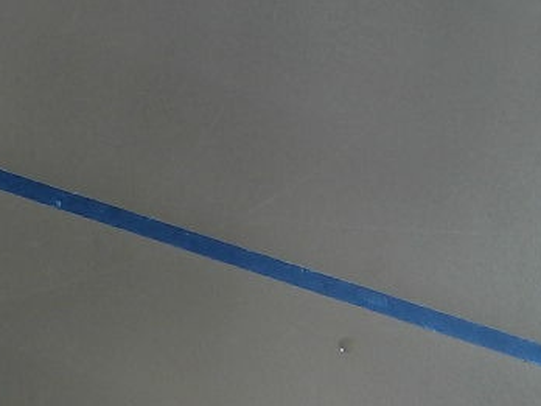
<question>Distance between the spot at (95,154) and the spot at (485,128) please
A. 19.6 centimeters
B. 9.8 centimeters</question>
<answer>A</answer>
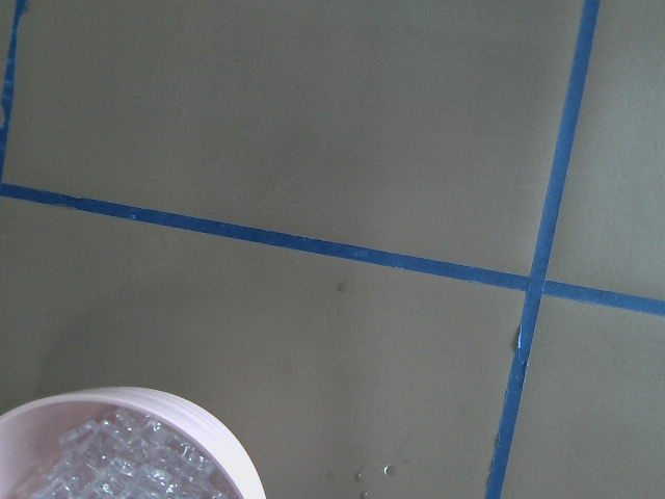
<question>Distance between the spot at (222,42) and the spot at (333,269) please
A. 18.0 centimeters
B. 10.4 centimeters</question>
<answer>A</answer>
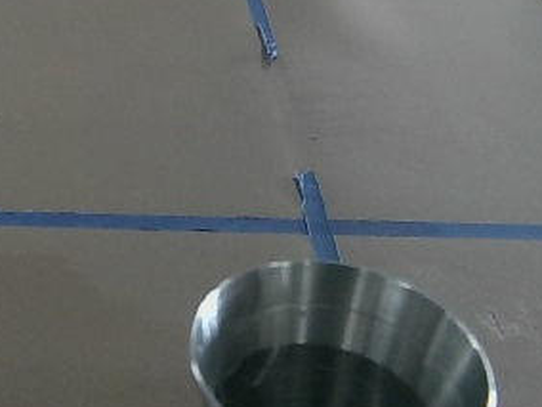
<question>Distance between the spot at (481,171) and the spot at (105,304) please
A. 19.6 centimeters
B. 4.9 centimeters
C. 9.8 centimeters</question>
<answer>A</answer>
